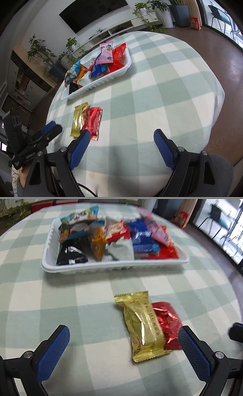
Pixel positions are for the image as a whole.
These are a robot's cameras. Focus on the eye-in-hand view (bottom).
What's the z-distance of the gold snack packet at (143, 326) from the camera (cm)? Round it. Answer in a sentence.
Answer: Its depth is about 15 cm.
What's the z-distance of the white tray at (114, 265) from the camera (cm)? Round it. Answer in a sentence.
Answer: Its depth is about 19 cm.
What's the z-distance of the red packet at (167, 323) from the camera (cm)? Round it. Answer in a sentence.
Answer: Its depth is about 16 cm.
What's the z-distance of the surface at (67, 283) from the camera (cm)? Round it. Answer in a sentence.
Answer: Its depth is about 19 cm.
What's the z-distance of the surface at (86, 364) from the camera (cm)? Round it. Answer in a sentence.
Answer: Its depth is about 13 cm.
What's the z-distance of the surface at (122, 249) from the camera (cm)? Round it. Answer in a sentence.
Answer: Its depth is about 20 cm.
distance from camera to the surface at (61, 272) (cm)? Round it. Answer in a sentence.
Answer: I'd estimate 19 cm.
